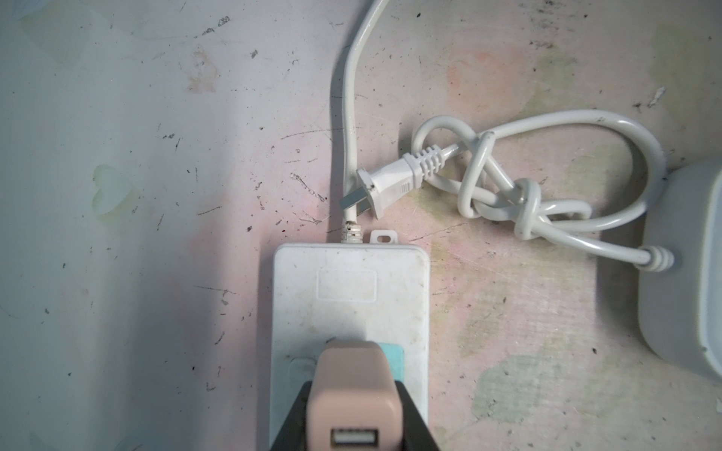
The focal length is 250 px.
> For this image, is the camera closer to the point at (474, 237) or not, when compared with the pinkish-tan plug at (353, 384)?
No.
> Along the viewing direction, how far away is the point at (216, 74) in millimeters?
About 168 millimetres.
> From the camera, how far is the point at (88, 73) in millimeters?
About 181 millimetres.
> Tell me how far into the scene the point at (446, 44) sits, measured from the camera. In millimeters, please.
About 149 millimetres.
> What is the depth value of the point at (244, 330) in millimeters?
About 161 millimetres.
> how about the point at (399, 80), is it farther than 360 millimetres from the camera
No.
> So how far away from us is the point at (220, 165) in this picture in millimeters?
About 166 millimetres.
